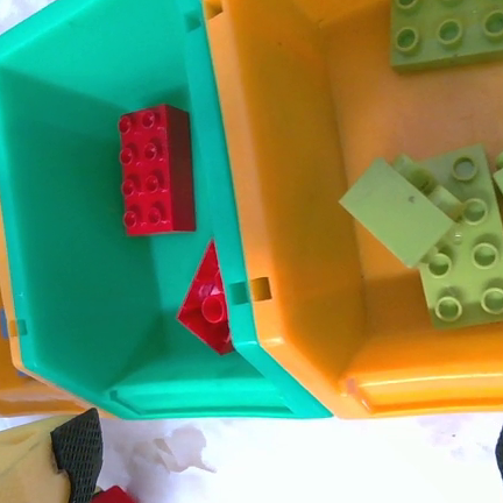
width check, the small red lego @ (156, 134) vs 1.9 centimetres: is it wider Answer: yes
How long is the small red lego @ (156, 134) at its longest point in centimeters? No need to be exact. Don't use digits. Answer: six centimetres
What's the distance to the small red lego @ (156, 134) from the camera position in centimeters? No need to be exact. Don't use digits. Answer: twenty-three centimetres
